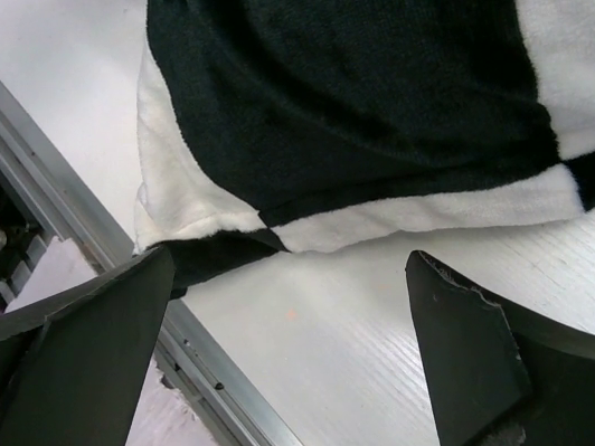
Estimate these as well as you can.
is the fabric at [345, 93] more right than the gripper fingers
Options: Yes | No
Yes
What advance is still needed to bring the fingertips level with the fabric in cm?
5 cm.
